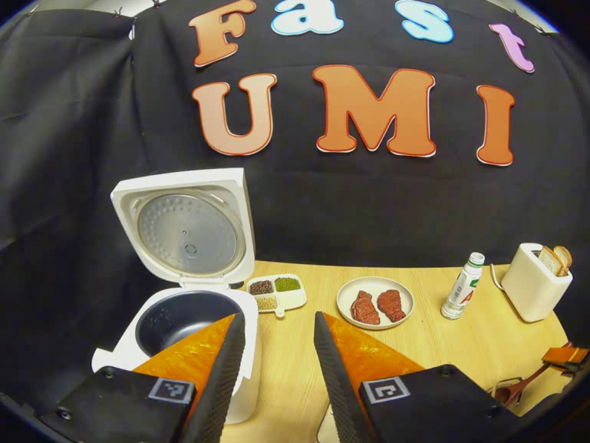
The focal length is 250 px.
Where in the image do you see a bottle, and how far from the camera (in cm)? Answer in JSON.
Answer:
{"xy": [463, 286], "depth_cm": 43.5}

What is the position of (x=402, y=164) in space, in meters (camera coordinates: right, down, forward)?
(0.305, -0.180, 0.630)

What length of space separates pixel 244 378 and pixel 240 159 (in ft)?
2.278

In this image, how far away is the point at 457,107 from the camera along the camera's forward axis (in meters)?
0.515

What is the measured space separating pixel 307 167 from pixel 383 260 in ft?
1.358

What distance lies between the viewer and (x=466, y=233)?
65.1 cm

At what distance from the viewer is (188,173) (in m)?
0.338

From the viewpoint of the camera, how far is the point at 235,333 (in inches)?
4.53

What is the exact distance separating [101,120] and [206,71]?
1.440ft

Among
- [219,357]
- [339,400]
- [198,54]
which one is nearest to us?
[339,400]

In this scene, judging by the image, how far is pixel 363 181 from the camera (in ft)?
2.229

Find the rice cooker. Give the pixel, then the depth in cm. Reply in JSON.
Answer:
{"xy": [184, 323], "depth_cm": 43.6}

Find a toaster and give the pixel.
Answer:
(534, 282)

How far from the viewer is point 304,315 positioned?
55.2 centimetres

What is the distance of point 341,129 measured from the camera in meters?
0.633

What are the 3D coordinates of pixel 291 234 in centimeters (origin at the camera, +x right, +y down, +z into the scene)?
(-1.2, 4.9, 80.6)

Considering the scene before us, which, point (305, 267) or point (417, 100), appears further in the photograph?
point (305, 267)

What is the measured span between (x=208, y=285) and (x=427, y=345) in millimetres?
490

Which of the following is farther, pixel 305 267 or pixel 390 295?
pixel 305 267

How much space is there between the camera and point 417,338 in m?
0.437
